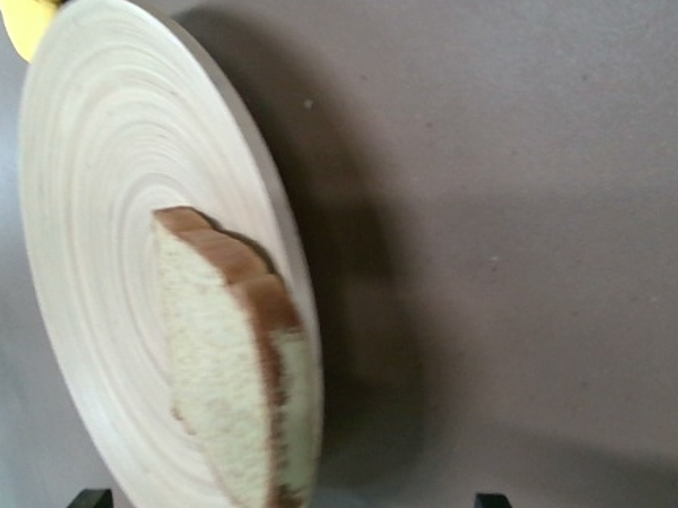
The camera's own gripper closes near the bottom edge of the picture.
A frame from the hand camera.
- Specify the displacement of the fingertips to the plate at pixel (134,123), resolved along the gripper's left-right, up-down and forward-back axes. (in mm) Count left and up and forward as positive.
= 89, 122, 153
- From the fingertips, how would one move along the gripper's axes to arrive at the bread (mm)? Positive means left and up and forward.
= 26, 41, 55
